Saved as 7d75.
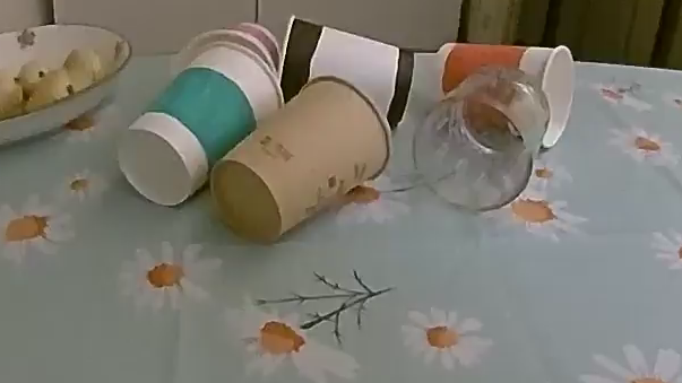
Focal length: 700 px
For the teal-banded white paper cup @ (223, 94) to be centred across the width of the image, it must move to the right.
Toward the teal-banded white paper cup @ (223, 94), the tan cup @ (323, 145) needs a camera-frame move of 6 centimetres left, 4 centimetres up and 2 centimetres forward.
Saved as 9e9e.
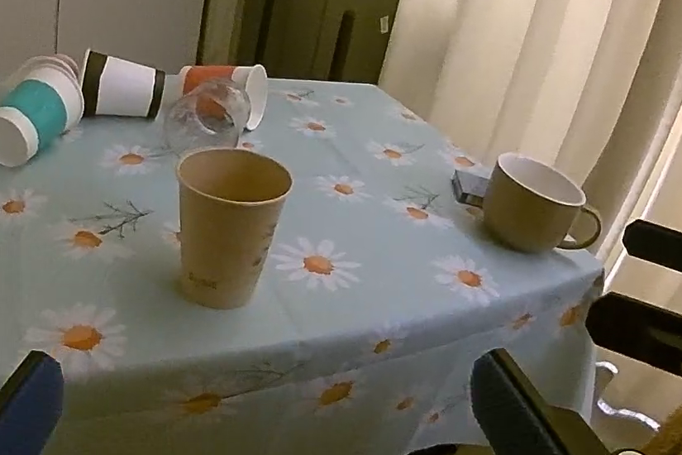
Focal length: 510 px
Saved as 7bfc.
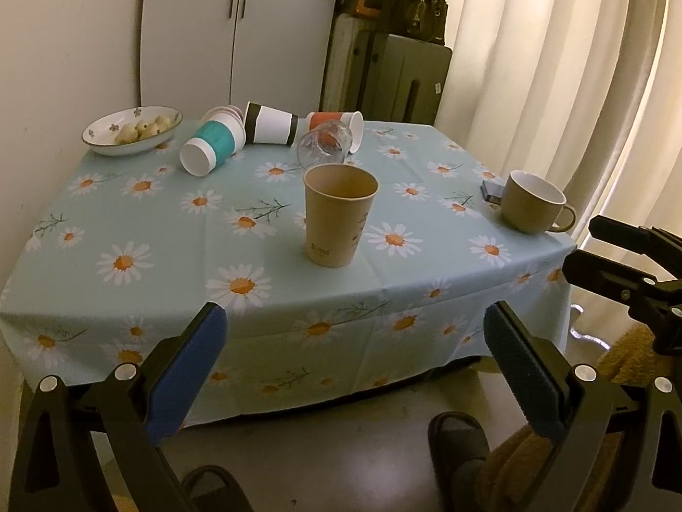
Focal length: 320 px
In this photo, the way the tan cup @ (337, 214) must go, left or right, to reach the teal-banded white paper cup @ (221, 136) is left.
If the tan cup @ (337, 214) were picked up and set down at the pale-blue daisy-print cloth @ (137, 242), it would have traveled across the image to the left.
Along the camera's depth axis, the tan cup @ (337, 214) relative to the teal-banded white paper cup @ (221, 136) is closer.
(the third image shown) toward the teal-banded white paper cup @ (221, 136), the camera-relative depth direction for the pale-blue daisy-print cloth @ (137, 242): farther
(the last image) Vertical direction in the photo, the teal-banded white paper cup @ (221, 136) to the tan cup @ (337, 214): down.
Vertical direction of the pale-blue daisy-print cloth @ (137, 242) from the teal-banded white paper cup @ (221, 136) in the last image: down
